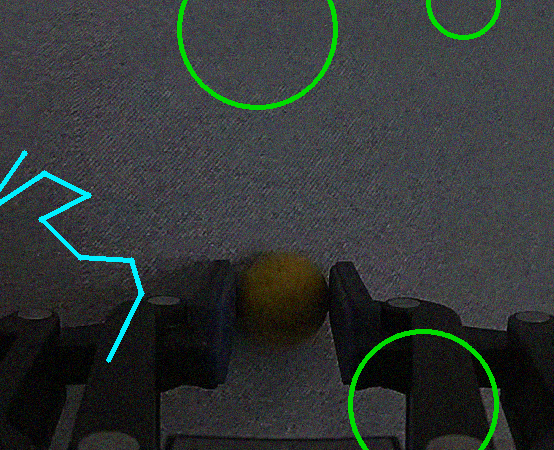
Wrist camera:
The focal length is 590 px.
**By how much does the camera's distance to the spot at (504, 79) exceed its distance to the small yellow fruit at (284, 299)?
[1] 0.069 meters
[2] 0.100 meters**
1

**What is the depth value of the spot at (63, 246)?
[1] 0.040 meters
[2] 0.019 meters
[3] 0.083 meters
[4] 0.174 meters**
4

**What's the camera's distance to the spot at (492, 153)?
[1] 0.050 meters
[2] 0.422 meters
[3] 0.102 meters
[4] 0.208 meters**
4

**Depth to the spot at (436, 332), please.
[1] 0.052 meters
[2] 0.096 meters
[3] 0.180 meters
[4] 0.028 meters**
2

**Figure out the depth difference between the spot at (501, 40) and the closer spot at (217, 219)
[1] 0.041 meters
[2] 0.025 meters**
1

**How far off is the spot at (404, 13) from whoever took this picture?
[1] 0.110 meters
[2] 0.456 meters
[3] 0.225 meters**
3

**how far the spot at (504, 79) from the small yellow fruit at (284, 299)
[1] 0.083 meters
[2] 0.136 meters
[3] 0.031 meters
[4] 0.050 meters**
2

